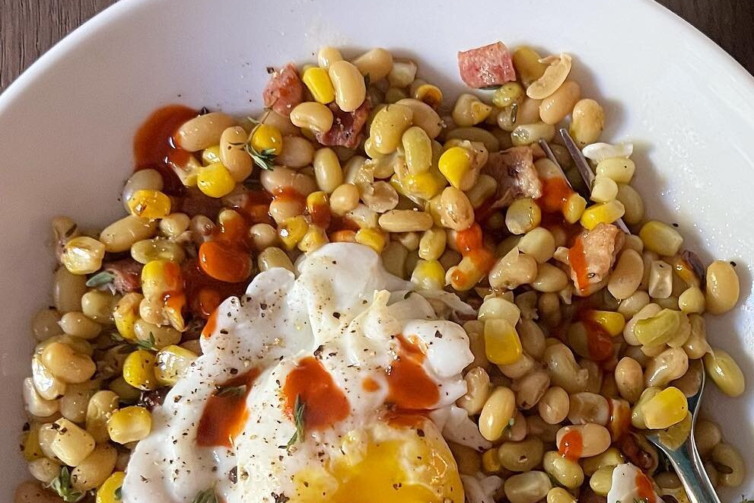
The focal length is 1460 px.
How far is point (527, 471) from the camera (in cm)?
34.1
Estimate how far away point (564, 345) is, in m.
0.342
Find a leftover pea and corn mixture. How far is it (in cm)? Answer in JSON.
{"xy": [383, 445], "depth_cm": 32.5}
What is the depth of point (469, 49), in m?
0.349
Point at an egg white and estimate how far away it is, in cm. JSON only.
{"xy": [270, 472], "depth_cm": 32.2}
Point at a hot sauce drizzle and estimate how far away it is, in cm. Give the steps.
Location: (226, 412)
Endpoints: (207, 445), (249, 370)
Size in pixels = sqrt((249 - 207)^2 + (445 - 370)^2) = 86 px
Actual size: about 1.9 cm
Distance from the camera = focal length * actual size / size in pixels = 1460 * 1.9 / 86 = 32.3 cm
